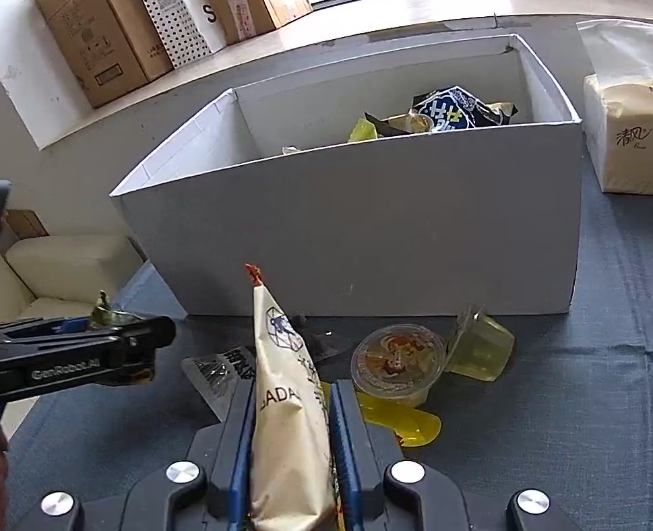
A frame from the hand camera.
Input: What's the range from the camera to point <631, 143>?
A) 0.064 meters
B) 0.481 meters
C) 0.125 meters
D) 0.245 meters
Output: D
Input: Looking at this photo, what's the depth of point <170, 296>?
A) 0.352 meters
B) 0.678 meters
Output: A
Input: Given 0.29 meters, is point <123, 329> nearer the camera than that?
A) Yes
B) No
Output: A
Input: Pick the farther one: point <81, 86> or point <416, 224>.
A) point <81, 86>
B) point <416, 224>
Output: A
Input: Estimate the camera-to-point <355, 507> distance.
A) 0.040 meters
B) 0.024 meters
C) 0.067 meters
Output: C
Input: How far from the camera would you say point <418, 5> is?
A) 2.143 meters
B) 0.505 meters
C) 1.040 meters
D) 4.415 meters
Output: B
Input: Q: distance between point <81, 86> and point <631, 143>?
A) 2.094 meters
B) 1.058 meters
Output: B
